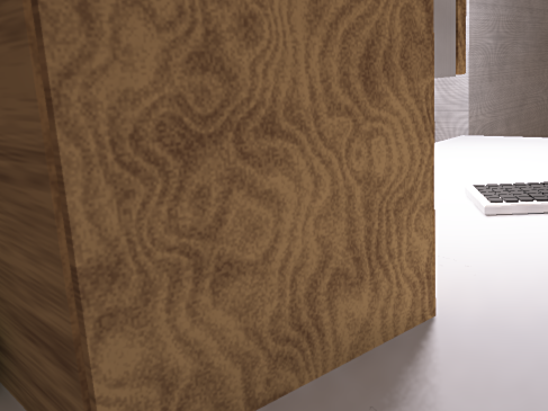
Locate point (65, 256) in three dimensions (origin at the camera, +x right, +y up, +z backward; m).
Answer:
(-0.095, -0.023, -0.280)

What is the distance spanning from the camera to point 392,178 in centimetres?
41.3

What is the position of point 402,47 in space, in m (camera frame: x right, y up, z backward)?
(0.086, 0.106, -0.403)

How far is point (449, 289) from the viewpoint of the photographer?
1.708 feet

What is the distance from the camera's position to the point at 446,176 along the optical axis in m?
1.027

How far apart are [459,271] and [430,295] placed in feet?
0.377

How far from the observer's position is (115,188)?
28.3cm

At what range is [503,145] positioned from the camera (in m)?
1.330

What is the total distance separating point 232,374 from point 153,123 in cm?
14.8

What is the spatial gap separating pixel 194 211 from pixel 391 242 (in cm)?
16.6

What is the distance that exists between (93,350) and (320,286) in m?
0.148

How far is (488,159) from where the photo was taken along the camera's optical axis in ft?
3.831

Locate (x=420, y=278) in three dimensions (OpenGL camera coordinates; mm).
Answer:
(110, -55, -450)

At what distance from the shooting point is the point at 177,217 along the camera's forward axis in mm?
306

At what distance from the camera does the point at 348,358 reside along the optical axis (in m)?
0.407

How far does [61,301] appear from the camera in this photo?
289 millimetres

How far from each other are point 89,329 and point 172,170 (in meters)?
0.084
